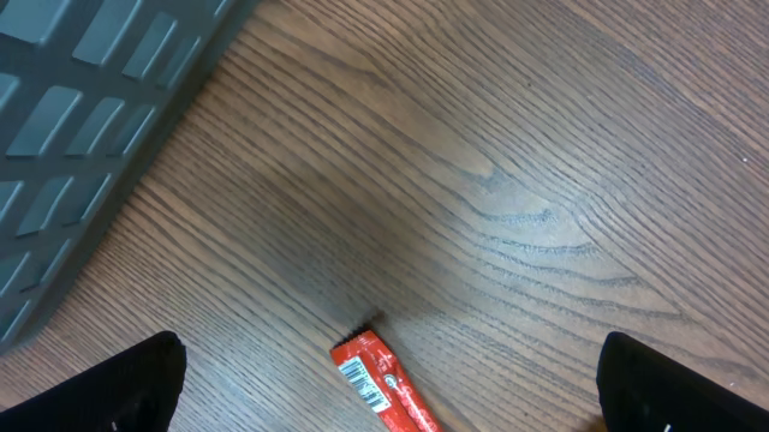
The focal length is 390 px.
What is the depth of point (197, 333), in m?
0.23
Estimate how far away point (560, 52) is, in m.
0.21
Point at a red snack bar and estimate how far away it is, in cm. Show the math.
Pixel: (364, 358)
Opposite edges: (368, 403), (405, 374)
Size in the image = sqrt((405 - 368)**2 + (403 - 374)**2) = 47 px
Real size ~ 2.7 cm
Depth = focal length * real size / size in the image = 390 * 2.7 / 47 = 22.4 cm
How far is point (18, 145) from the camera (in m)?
0.12
